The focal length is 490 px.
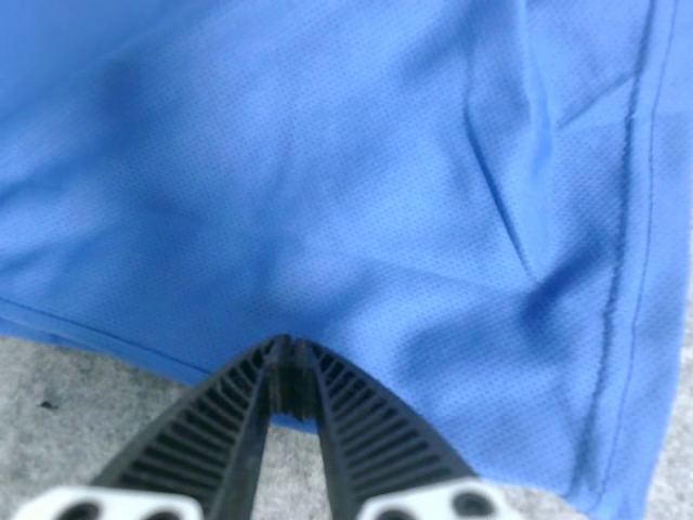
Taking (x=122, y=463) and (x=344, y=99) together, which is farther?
(x=344, y=99)

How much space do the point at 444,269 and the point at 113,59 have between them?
0.13 m

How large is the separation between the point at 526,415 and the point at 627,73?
108mm

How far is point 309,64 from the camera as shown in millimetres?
159

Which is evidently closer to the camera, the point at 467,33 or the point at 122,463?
the point at 122,463

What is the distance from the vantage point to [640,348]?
14.0 centimetres

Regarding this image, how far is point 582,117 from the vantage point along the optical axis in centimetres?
15.2

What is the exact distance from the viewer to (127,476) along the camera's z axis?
79mm

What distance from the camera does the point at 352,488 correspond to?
82 millimetres

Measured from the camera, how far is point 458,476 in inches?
3.18

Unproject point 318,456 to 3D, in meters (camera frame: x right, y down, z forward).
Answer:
(-0.006, 0.059, 0.145)

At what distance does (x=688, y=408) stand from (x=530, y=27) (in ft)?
0.40

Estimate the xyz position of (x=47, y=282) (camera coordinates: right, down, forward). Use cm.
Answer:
(-8.8, 0.8, 14.9)

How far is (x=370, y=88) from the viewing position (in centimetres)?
15.5

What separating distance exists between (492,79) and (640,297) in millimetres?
78

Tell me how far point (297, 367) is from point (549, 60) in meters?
0.12

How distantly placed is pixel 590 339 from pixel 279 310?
91 mm

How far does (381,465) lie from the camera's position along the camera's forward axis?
0.09 metres

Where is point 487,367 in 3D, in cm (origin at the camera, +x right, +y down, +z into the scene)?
(4.3, 3.2, 14.1)

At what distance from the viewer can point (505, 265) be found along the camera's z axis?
14.5cm
